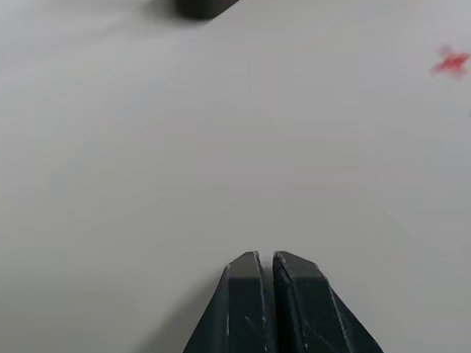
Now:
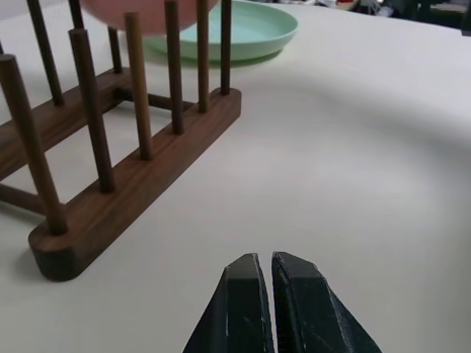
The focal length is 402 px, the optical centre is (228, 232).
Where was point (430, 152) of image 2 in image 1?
out of view
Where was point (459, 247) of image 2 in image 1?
out of view
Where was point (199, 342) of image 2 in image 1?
on the gripper
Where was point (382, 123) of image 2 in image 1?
out of view
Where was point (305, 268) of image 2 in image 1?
on the gripper
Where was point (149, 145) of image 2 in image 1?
out of view
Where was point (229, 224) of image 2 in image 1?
out of view
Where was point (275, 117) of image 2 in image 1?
out of view
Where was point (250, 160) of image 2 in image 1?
out of view
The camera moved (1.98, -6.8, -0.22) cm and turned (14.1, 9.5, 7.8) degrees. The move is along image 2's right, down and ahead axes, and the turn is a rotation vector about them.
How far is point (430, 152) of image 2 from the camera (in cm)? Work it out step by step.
Same point in image 1: out of view, so can't triangulate
Depth by eye ≈ 29.0 cm
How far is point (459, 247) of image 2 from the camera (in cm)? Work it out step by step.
Same point in image 1: out of view, so can't triangulate
Depth by eye ≈ 21.3 cm
